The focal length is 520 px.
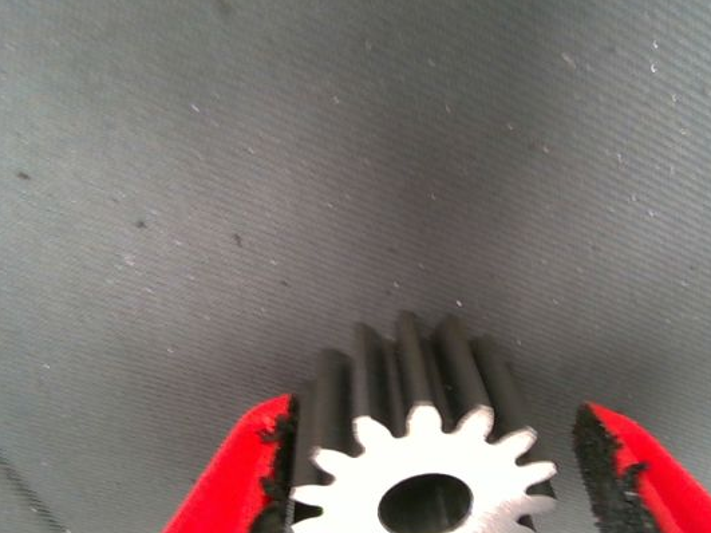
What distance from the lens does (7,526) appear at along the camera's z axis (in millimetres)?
112

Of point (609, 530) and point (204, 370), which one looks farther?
point (204, 370)

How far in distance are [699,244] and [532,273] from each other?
3.1 cm

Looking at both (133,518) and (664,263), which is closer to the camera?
(664,263)

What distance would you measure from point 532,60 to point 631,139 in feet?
0.07

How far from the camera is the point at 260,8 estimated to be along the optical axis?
0.07 metres

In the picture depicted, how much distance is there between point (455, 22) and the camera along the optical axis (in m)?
0.07

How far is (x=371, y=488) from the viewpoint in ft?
0.25

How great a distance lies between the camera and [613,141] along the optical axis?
0.08m

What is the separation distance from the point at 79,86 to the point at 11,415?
0.06 m

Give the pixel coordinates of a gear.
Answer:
[415, 501]

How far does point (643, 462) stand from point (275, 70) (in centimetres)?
7.7

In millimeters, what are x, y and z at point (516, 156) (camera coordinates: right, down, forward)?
(25, -17, 81)

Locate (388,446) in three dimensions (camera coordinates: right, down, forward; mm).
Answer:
(5, 26, 74)

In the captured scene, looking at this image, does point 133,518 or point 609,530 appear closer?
point 609,530

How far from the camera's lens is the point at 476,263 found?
0.09 m

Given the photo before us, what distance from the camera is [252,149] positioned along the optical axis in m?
0.08

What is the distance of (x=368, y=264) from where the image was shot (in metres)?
0.09
